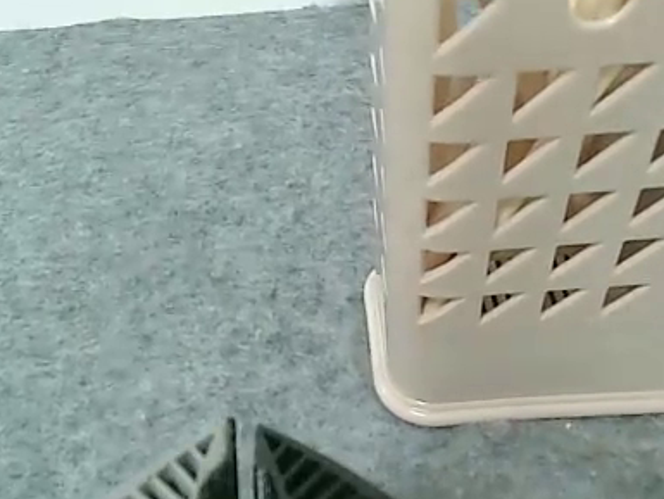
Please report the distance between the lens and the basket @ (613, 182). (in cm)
Around 16.0 centimeters
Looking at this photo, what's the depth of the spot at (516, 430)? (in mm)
Around 211 millimeters
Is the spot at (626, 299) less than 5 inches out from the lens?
No
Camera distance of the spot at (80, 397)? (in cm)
Around 23.3 centimeters
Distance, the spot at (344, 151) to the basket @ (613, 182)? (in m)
Around 0.149 meters
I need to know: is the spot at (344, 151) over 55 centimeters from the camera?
No
